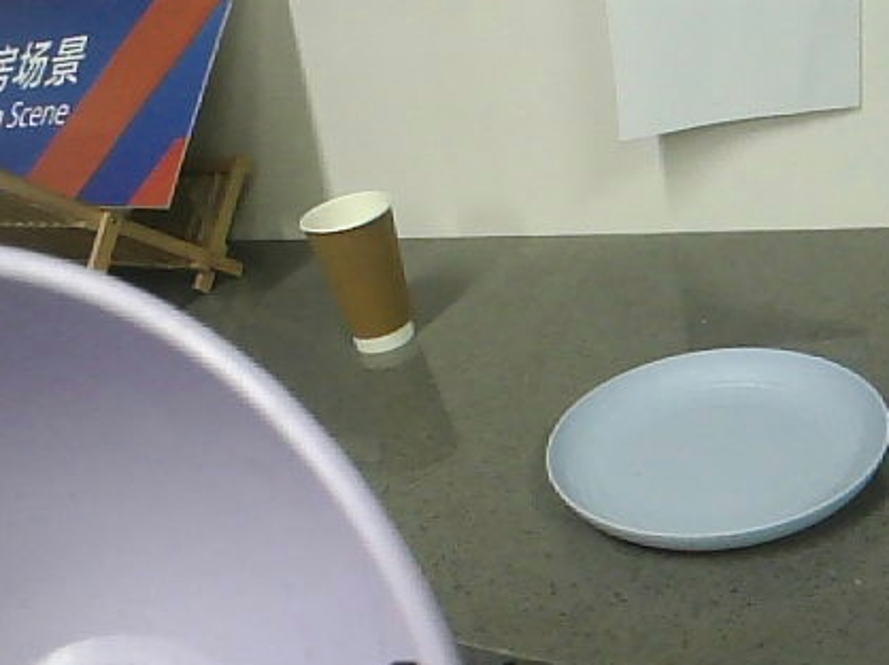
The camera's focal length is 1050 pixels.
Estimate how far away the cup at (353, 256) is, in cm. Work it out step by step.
Physical span ≈ 15.3 cm
Edges: (341, 195), (373, 353)
Span in pixels = √((373 − 341)² + (353 − 195)²) = 161 px
Distance from the camera = focal length × physical span / span in pixels = 1050 × 15.3 / 161 = 99.8 cm
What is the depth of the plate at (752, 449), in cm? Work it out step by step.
Physical span ≈ 22.2 cm
Edges: (547, 449), (885, 449)
Span in pixels = 885 − 547 = 338 px
Distance from the camera = focal length × physical span / span in pixels = 1050 × 22.2 / 338 = 69.0 cm
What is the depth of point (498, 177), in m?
1.15
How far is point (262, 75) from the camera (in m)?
1.23
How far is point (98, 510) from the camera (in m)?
0.15
